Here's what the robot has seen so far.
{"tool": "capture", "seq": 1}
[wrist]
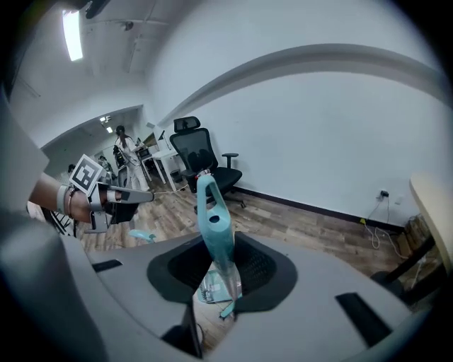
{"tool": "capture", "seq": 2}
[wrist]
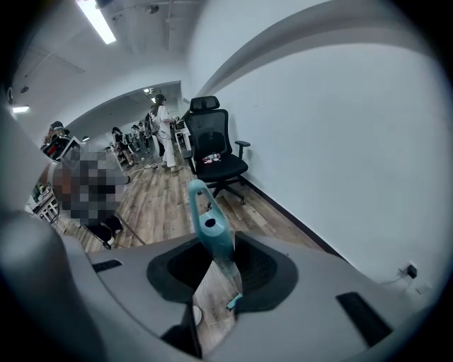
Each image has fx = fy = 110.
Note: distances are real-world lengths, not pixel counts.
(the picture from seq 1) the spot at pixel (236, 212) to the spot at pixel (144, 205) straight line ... 179.2 centimeters
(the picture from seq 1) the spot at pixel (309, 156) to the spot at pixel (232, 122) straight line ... 88.1 centimeters
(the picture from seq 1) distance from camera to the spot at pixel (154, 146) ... 298.9 centimeters
